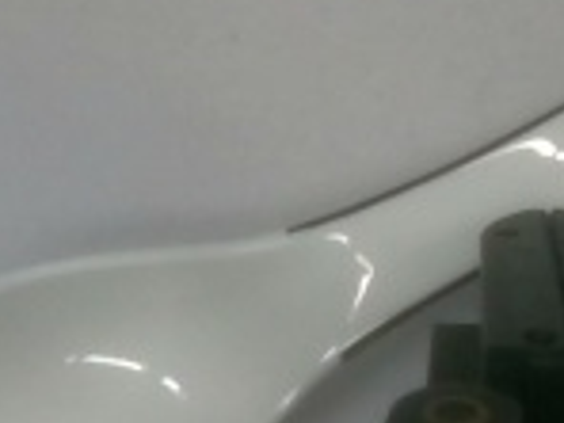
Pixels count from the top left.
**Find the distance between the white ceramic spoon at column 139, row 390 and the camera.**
Approx. 12.0 centimetres.

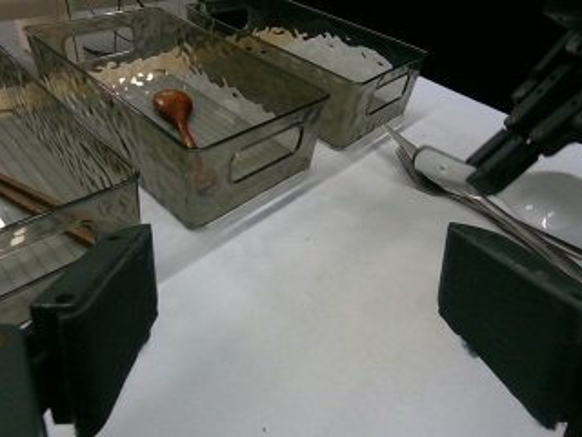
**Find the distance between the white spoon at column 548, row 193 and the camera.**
Approx. 42.5 centimetres.

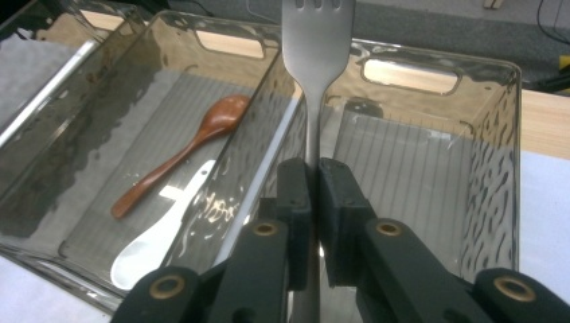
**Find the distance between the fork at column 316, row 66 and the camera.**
Approx. 8.6 centimetres.

